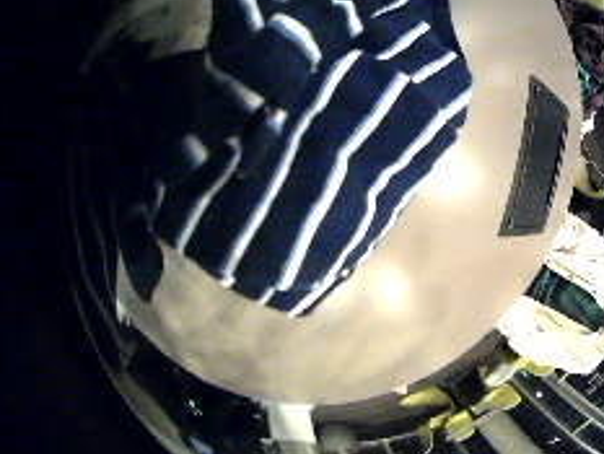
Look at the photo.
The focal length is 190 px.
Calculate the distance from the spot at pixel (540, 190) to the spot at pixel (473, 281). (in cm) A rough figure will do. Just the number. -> 17
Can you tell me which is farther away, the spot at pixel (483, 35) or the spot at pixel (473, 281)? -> spot at pixel (473, 281)
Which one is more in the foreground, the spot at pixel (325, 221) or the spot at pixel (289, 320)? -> spot at pixel (325, 221)
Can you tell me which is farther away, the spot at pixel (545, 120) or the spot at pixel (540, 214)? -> spot at pixel (540, 214)
